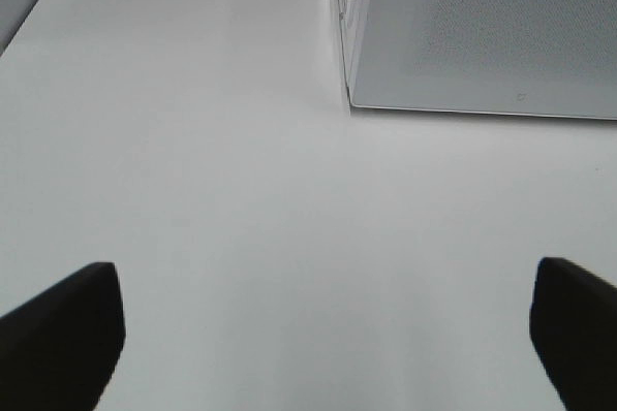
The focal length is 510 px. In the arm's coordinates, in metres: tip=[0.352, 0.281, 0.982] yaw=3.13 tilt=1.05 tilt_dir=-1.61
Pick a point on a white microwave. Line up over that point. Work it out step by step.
White microwave: pixel (506, 22)
Spot straight below the gripper: below the picture
Offset right in the picture ≈ 0.169 m
Offset up in the picture ≈ 0.333 m
Picture right, in the arm's axes = (cos(yaw), sin(yaw)) = (cos(3.13), sin(3.13)) = (-1.000, 0.012)
Picture up, in the arm's axes = (-sin(yaw), cos(yaw)) = (-0.012, -1.000)
Move = offset right × picture right + offset up × picture up = 0.169 × (-1.000, 0.012) + 0.333 × (-0.012, -1.000) = (-0.173, -0.331) m
Target = tip + move = (0.352, 0.281) + (-0.173, -0.331) = (0.179, -0.050) m
Distance to move = √((-0.173)² + (-0.331)²) = 0.373 m
Lined up already (within 0.02 m)? 0.373 ≥ 0.02, so no
